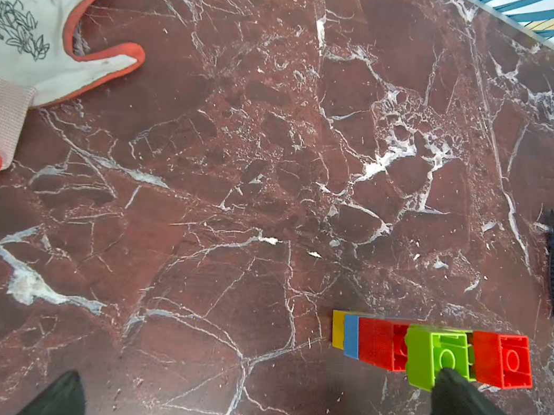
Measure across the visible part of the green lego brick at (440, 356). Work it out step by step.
True size ≈ 4.1 cm
Edges: (408, 358), (469, 356)
Apparent size = √((469 − 408)² + (358 − 356)²) = 61 px
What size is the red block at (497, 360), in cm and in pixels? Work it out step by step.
True size ≈ 3.9 cm
Edges: (474, 360), (530, 360)
Apparent size = 530 − 474 = 56 px
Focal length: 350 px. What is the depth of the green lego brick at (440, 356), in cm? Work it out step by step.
Depth = focal length × true size ÷ apparent size = 350 × 4.1 ÷ 61 = 23.5 cm
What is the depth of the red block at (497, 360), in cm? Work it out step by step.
Depth = focal length × true size ÷ apparent size = 350 × 3.9 ÷ 56 = 24.4 cm
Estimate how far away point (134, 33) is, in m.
0.327
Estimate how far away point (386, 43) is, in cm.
47.0
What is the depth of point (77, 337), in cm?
26.4
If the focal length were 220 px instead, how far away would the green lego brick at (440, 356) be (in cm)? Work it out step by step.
Depth = focal length × true size ÷ apparent size = 220 × 4.1 ÷ 61 = 14.8 cm
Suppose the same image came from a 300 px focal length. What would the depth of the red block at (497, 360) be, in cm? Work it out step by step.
Depth = focal length × true size ÷ apparent size = 300 × 3.9 ÷ 56 = 20.9 cm
